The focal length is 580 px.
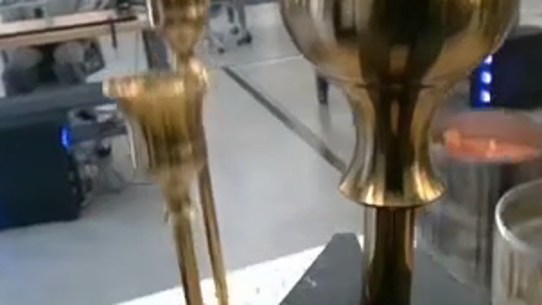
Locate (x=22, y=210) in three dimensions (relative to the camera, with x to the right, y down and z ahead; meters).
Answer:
(-1.165, 0.276, 2.802)

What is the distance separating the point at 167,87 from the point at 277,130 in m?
3.49

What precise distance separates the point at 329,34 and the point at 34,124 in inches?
110.28

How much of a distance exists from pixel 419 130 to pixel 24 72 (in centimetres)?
340.8

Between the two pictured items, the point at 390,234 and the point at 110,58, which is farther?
the point at 110,58

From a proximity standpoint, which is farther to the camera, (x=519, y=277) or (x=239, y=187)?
(x=239, y=187)

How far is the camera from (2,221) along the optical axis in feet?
9.21

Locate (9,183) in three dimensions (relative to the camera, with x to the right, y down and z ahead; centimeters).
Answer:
(-119.8, 14.6, 274.8)

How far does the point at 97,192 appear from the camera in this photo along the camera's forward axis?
122.11 inches

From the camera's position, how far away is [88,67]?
10.482 feet

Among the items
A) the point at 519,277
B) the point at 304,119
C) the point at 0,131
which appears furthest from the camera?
the point at 304,119

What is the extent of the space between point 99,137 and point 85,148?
0.295 feet

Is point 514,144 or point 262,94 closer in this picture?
point 514,144

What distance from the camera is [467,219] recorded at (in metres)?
0.29

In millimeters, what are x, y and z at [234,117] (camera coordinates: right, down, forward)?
(-240, -235, 3962)

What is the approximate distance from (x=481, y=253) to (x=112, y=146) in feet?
10.03

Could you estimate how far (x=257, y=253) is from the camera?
92.20 inches

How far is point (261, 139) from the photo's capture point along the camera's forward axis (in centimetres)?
354.9

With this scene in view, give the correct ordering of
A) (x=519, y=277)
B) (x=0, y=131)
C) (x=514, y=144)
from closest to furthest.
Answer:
(x=519, y=277)
(x=514, y=144)
(x=0, y=131)

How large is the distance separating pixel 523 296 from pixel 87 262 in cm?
242.0

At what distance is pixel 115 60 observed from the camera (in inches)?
128.63

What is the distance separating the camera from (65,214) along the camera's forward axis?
9.318ft

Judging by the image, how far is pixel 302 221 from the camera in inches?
100.17
